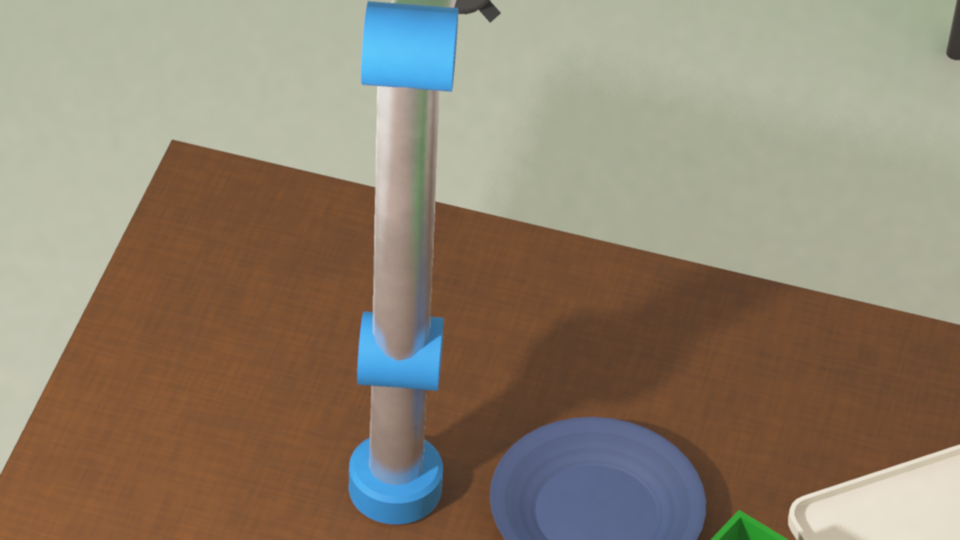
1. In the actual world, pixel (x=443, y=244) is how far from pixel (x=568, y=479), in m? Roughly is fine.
0.3 m
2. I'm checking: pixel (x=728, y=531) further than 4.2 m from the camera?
no
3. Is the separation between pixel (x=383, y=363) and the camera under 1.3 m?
no
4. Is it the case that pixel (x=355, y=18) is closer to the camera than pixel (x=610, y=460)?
no
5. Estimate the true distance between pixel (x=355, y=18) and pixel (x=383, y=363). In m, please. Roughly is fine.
1.9 m
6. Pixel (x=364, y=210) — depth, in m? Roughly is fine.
2.9 m
